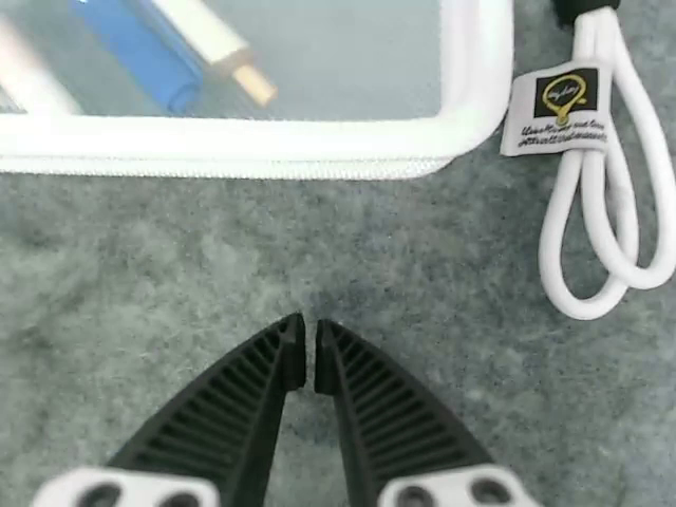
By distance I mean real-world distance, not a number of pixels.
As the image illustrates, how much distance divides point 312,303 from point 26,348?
7.7cm

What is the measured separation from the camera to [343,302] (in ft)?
0.442

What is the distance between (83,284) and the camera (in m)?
0.132

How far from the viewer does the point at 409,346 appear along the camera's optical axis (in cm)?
13.4

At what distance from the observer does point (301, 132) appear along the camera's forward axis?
13.3 cm

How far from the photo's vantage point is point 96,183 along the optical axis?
0.137 meters

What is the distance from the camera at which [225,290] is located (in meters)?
0.134

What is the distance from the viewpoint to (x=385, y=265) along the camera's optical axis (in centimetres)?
13.7

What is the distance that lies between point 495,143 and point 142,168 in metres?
0.104

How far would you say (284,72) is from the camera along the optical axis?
0.474 feet

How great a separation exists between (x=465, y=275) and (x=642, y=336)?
0.176 feet

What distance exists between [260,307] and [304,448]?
0.130 feet

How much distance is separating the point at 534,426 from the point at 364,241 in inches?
2.75

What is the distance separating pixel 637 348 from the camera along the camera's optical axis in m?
0.137

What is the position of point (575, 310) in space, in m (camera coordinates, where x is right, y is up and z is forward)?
(0.063, -0.016, 0.133)

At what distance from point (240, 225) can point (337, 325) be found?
1.64 inches

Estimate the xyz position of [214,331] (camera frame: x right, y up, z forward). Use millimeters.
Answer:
(-37, -21, 132)

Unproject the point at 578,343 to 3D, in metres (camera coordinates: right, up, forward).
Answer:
(0.066, -0.026, 0.137)

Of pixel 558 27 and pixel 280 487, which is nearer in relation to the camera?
pixel 280 487
